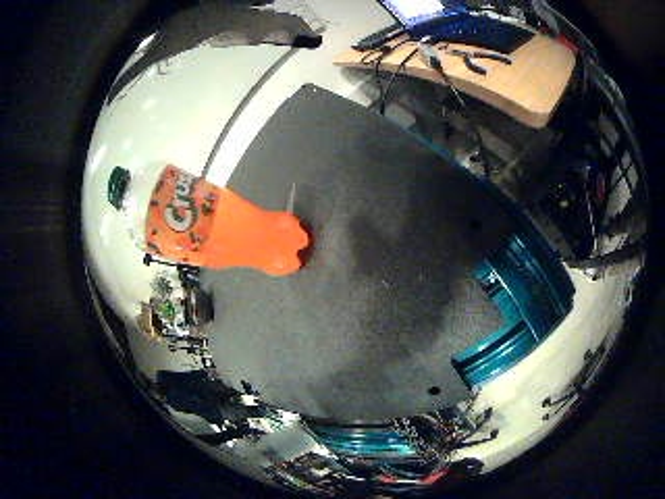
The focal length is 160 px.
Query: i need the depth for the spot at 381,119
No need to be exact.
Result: 18 cm
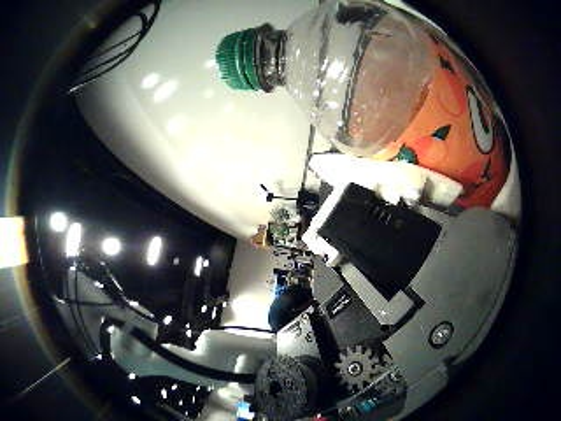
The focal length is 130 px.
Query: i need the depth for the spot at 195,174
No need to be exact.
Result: 159 cm
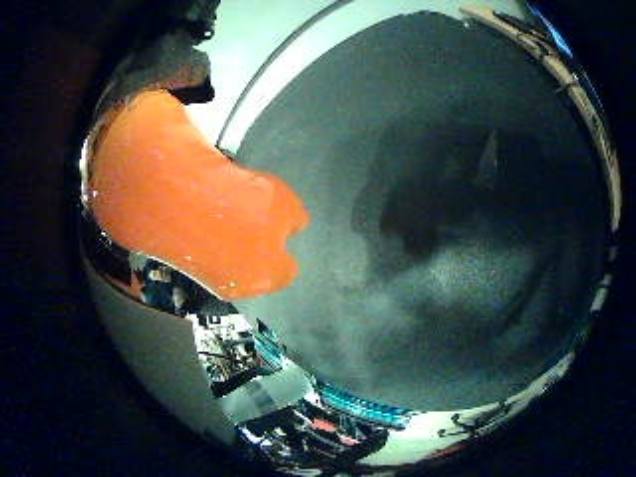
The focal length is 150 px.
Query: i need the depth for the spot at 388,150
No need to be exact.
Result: 17 cm
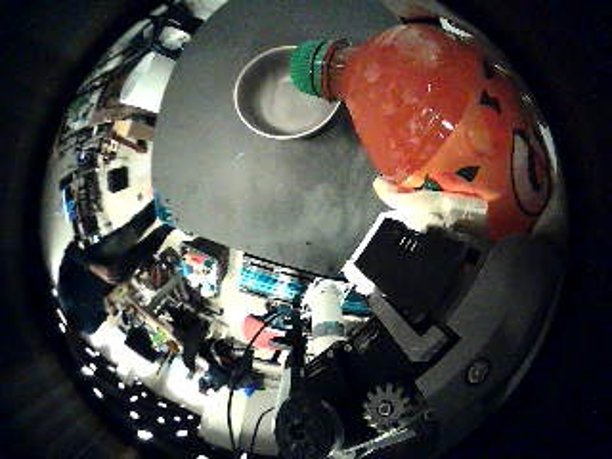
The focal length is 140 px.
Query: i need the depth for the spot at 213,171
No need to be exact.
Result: 25 cm
